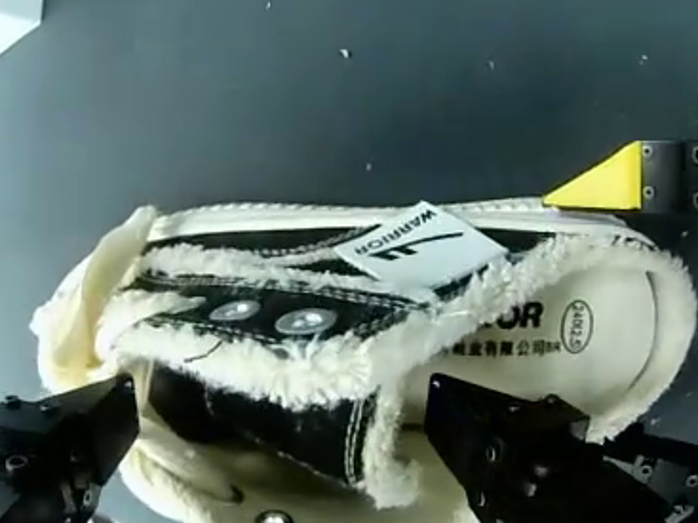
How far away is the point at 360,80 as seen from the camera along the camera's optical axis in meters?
0.14

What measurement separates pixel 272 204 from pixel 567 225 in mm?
113

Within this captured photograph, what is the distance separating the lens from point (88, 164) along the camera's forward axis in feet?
0.57

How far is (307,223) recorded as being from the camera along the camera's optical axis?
0.15 meters

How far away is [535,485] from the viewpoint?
6.2 centimetres

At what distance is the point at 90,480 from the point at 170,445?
0.04 meters

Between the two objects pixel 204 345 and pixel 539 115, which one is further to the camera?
pixel 539 115

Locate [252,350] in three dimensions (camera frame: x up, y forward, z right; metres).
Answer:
(-0.019, 0.084, -0.020)

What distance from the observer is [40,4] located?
0.16m

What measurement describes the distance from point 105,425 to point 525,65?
17.9 centimetres

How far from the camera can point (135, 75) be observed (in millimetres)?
161

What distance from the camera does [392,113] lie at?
14.6 centimetres

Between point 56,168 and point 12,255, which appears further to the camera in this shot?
point 12,255

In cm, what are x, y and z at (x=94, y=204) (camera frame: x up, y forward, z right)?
(2.9, 17.8, -13.2)

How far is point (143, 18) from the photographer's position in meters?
0.15

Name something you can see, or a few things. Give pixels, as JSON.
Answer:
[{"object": "tongue", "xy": [269, 406]}]

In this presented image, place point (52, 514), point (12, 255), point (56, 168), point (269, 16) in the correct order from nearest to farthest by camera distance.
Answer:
point (52, 514)
point (269, 16)
point (56, 168)
point (12, 255)

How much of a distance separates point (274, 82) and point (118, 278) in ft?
0.32
